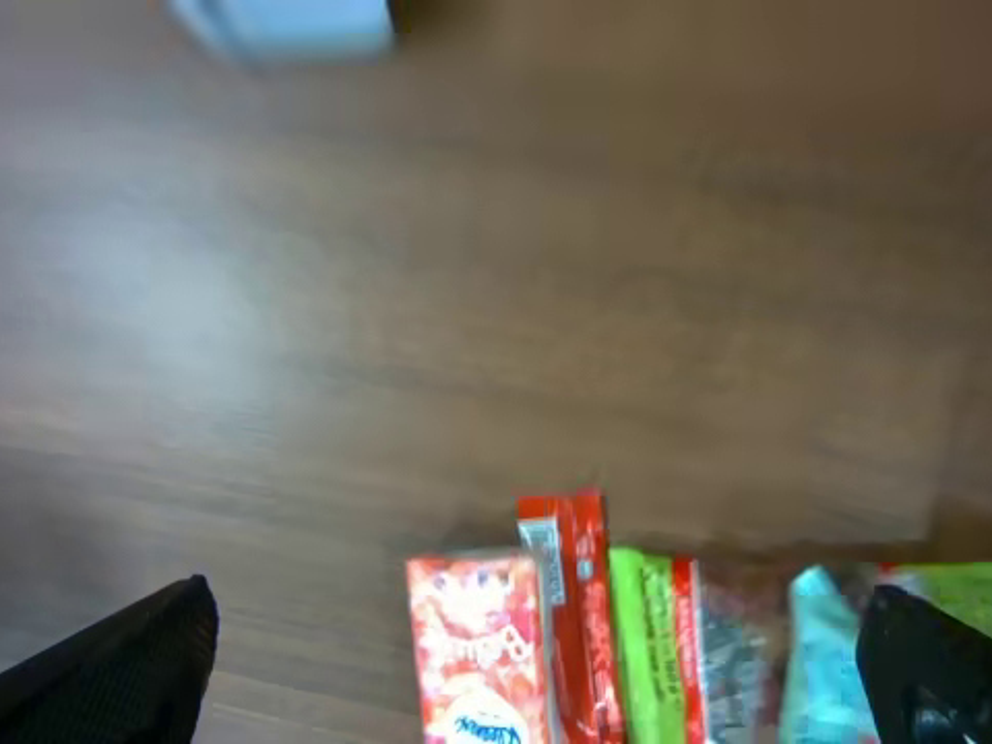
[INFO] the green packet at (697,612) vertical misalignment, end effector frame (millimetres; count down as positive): 116
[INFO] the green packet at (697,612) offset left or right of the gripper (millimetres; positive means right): 60
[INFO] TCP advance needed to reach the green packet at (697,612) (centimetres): 11.9
